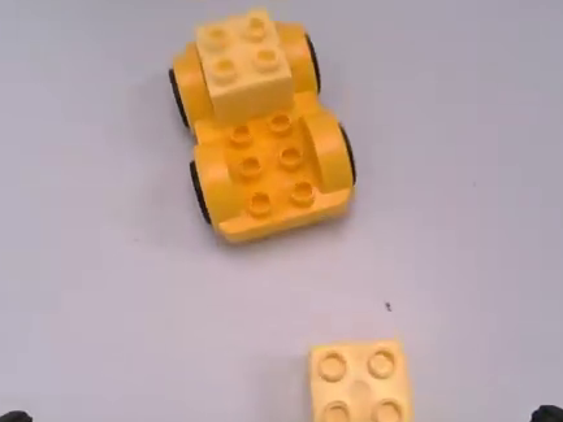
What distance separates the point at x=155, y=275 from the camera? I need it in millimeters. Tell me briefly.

Its depth is about 202 mm.

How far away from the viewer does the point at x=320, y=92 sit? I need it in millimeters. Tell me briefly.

The depth is 237 mm.

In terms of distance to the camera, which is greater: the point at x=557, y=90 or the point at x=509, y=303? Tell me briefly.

The point at x=557, y=90 is deeper.

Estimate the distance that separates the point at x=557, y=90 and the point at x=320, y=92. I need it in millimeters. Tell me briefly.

approx 105 mm

